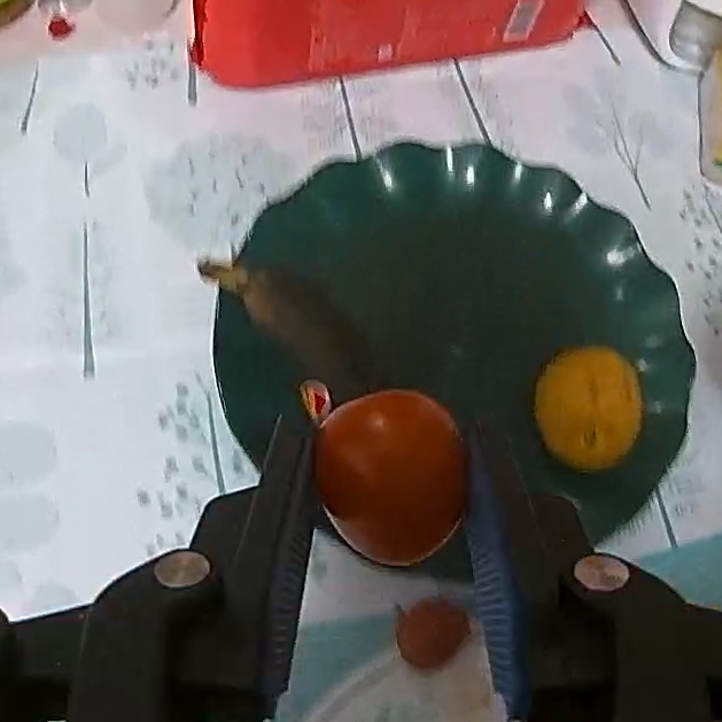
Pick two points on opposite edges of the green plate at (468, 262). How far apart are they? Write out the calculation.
Physical size: about 23.6 cm
Opposite edges: (325, 165), (684, 437)
Apparent size = sqrt((684 - 325)^2 + (437 - 165)^2) = 450 px
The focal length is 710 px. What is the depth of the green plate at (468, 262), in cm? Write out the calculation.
Distance = focal length * physical size / apparent size = 710 * 23.6 / 450 = 37.2 cm
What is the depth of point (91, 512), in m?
0.297
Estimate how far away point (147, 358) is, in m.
0.343
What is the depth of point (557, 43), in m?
0.504
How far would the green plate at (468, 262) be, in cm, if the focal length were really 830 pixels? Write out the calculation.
Distance = focal length * physical size / apparent size = 830 * 23.6 / 450 = 43.5 cm
